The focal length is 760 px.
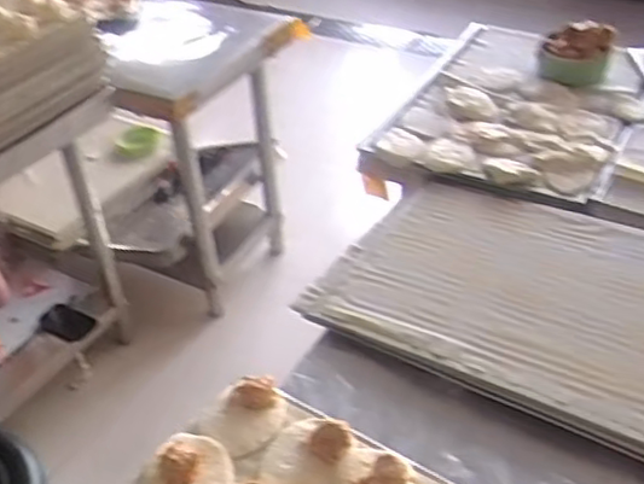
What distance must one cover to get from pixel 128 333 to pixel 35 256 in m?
0.350

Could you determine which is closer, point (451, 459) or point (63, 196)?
point (451, 459)

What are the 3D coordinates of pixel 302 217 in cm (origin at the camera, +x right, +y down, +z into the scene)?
(-6.3, -7.9, 247.3)

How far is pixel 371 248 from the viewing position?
117.3 cm

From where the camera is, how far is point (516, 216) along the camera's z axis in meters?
1.196

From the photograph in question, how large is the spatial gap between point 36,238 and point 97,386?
1.637ft

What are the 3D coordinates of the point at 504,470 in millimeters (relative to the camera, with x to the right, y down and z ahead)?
(211, 264, 872)

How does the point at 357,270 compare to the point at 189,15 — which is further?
the point at 189,15

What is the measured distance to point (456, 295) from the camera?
3.487 ft

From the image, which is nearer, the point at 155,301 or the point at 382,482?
the point at 382,482

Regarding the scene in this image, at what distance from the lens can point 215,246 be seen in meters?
2.144

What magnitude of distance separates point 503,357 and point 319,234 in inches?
61.39

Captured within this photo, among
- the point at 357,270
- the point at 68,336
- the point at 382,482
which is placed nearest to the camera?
the point at 382,482

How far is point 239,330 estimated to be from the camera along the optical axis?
2.180m

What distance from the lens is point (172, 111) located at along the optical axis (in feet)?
5.596

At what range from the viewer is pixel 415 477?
2.614 feet

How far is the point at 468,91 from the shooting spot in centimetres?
147.7

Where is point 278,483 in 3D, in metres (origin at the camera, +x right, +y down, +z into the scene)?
(-0.046, 0.255, 0.796)

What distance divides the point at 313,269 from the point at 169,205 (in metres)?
0.505

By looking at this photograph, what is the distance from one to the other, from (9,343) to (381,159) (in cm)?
131.8

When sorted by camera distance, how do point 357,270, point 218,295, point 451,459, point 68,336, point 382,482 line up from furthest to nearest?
1. point 218,295
2. point 68,336
3. point 357,270
4. point 451,459
5. point 382,482

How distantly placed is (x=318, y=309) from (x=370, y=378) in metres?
0.134

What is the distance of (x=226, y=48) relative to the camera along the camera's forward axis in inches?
74.80
